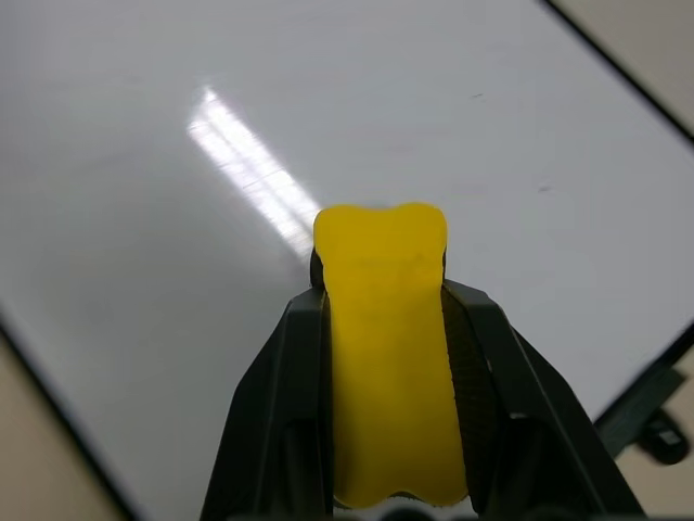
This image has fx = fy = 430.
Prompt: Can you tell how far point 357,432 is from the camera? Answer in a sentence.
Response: Point 357,432 sits about 0.079 meters away.

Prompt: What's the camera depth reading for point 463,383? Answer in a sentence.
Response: I'd estimate 0.077 meters.

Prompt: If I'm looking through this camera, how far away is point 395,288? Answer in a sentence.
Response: The depth is 0.095 meters.

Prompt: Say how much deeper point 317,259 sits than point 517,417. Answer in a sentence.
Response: Point 317,259 is farther by 0.042 meters.

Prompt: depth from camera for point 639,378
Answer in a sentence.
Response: It's 0.123 meters away.

